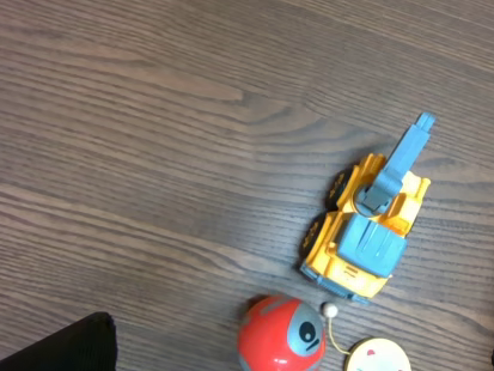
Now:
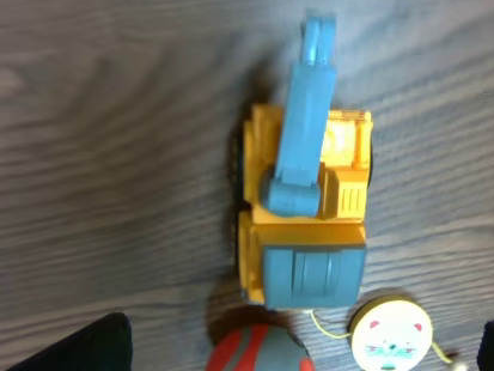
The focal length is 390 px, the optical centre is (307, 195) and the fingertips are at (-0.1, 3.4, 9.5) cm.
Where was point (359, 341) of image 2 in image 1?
[354, 363]
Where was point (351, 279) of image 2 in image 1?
[393, 254]
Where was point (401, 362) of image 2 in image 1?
out of view
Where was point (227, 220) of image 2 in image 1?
[307, 225]
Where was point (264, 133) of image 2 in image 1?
[372, 164]
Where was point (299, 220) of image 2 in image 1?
[373, 215]
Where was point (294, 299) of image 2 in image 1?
[358, 251]
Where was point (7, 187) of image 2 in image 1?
[197, 143]
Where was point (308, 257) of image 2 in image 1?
[376, 226]
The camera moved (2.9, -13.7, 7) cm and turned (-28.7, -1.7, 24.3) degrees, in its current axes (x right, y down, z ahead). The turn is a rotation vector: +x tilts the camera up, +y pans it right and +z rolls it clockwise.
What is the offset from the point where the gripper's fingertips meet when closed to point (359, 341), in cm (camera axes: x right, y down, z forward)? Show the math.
Match in image 1: (354, 363)
Lens distortion: small
With the camera's turn undone = (354, 363) rotated by (28.7, 1.7, -24.3) degrees = (383, 130)
Parallax in y = 130 − 341 = -211 px
Pixels from centre = 130 − 195 = -65 px
Depth = (focal length × move down − pixels from centre × move ahead) ÷ parallax = (390 × (-13.7) − (-65) × 7) ÷ (-211) = (-5343 − (-455)) ÷ (-211) = -4888 ÷ (-211) = 23.2 cm
Right of the camera = (x − centre x) × depth ÷ focal length = (359 − 307) × 23.2 ÷ 390 = 3.1 cm
Down from the camera = (y − centre y) × depth ÷ focal length = (341 − 195) × 23.2 ÷ 390 = 8.7 cm
Offset = (right, down, depth) − fingertips = (3.1, 8.7, 23.2) − (-0.1, 3.4, 9.5) = (3.2, 5.3, 13.7) cm
Would the fingertips close on that exact spot? no
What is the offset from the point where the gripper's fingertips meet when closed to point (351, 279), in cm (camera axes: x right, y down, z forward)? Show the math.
Match in image 1: (393, 254)
Lens distortion: small
With the camera's turn undone = (393, 254) rotated by (28.7, 1.7, -24.3) degrees = (386, 10)
Parallax in y = 10 − 279 = -269 px
Pixels from centre = 10 − 195 = -185 px
Depth = (focal length × move down − pixels from centre × move ahead) ÷ parallax = (390 × (-13.7) − (-185) × 7) ÷ (-269) = (-5343 − (-1295)) ÷ (-269) = -4048 ÷ (-269) = 15.0 cm
Right of the camera = (x − centre x) × depth ÷ focal length = (351 − 307) × 15.0 ÷ 390 = 1.7 cm
Down from the camera = (y − centre y) × depth ÷ focal length = (279 − 195) × 15.0 ÷ 390 = 3.2 cm
Offset = (right, down, depth) − fingertips = (1.7, 3.2, 15.0) − (-0.1, 3.4, 9.5) = (1.8, -0.2, 5.5) cm
Would the fingertips close on that exact spot? no
